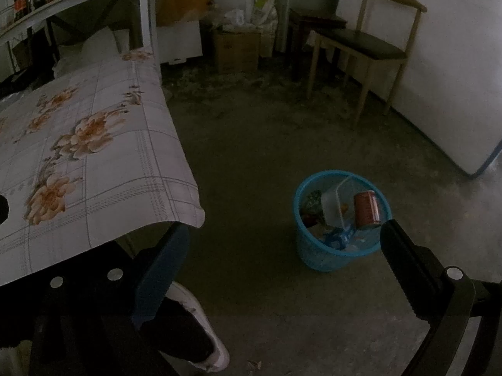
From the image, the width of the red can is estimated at five centimetres.
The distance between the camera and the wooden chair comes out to ninety-four centimetres.
